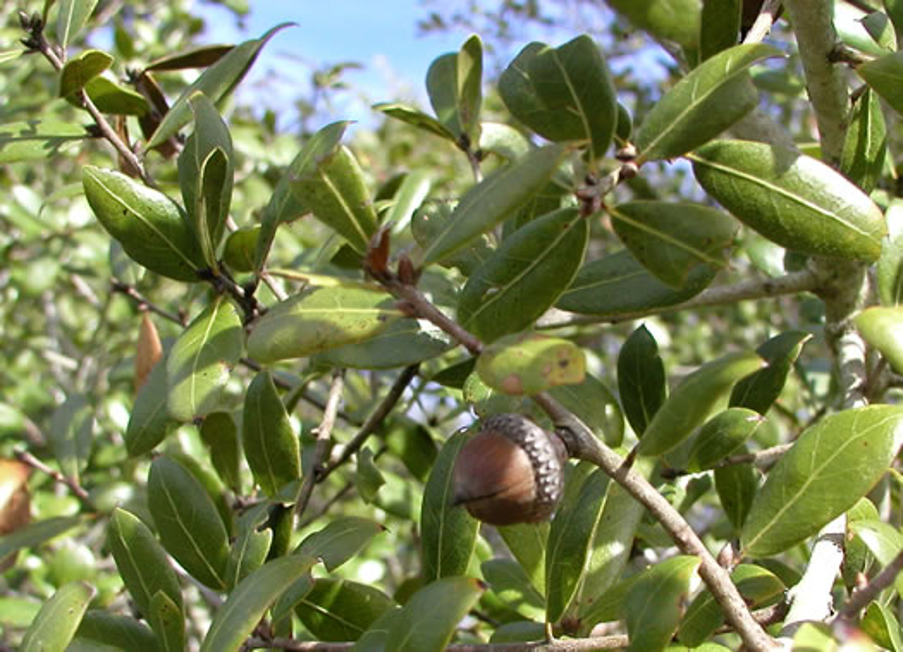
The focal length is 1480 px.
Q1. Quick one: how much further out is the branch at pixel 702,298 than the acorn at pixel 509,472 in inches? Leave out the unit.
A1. 3.1

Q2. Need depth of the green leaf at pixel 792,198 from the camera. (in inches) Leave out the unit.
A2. 8.8

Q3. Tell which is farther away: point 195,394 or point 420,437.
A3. point 420,437

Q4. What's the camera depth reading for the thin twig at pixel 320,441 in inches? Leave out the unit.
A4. 11.5

